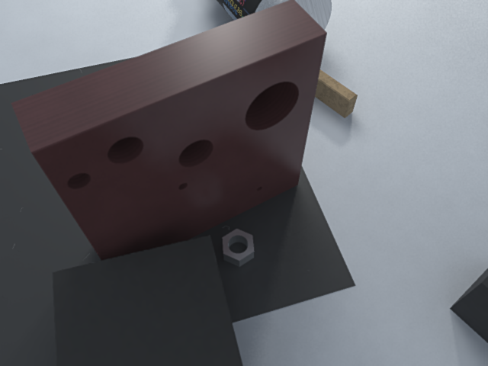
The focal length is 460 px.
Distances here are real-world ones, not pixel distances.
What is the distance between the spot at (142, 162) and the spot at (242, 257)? 100 millimeters
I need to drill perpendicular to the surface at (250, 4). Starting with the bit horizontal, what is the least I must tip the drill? 29 deg
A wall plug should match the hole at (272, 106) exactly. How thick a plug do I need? 32 millimeters
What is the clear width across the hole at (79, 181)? 10 millimeters
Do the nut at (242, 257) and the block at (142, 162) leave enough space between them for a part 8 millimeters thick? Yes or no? yes
